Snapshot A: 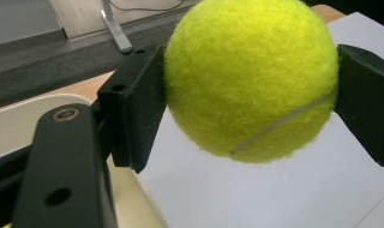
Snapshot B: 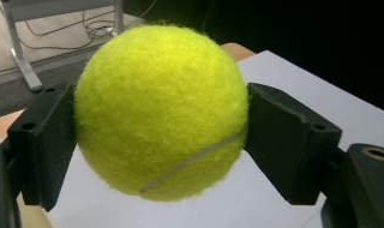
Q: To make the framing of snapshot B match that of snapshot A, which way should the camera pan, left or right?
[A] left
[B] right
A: [A]
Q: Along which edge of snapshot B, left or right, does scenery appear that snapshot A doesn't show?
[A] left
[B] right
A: [B]
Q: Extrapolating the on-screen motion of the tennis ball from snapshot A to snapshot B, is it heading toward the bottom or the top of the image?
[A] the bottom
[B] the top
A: [A]
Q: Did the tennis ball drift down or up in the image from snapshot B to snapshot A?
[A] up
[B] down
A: [A]
